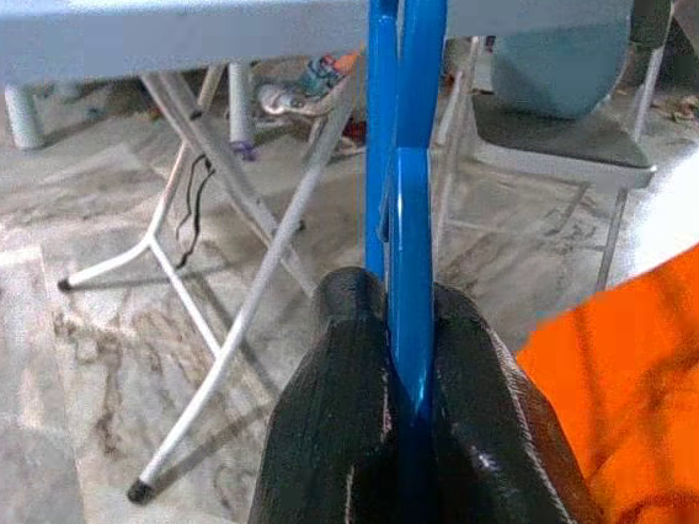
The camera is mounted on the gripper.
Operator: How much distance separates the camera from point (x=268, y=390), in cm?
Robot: 96.7 centimeters
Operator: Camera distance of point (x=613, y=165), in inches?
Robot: 37.6 inches
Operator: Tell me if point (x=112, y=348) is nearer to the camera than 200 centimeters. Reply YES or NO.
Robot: YES
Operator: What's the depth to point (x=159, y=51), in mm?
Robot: 330 millimeters
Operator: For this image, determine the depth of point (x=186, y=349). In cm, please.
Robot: 102.4 centimeters
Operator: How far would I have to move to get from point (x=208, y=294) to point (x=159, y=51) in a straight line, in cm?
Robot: 87.0 centimeters
